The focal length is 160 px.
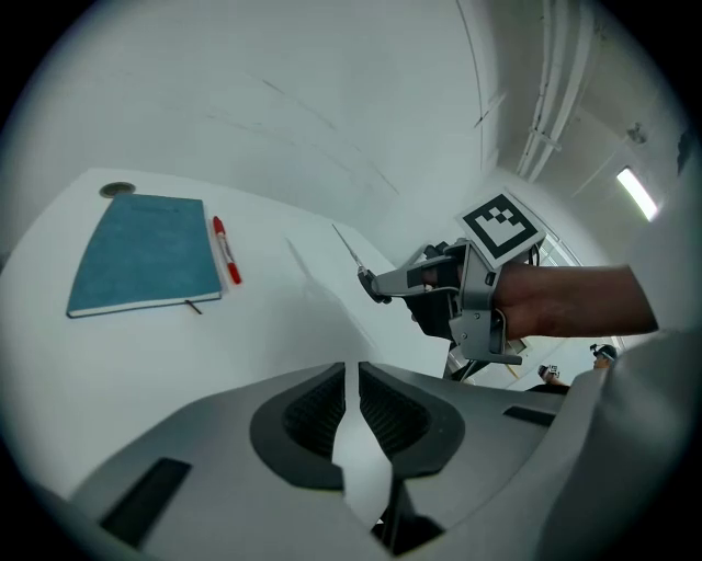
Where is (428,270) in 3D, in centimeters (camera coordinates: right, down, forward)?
(8.1, -1.2, 16.3)

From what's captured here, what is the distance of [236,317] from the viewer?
0.461 ft

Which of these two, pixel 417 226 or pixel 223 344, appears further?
pixel 417 226

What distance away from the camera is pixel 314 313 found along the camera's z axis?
0.21 m

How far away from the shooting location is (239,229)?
24.2cm

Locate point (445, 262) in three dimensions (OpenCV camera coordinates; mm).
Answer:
(95, -19, 152)

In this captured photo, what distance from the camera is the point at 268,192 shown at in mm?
566

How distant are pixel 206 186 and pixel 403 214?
1.28 metres

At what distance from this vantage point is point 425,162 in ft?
3.08

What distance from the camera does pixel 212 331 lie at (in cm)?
11.5

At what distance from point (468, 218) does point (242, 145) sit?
655 mm

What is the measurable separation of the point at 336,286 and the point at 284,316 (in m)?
0.13

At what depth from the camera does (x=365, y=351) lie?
0.706 ft

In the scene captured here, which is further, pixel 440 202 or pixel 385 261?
pixel 440 202

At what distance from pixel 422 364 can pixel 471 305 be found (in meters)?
0.20

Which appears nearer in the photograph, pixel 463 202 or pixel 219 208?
pixel 219 208

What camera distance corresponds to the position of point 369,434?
12.5 cm

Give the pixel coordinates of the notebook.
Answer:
(140, 255)
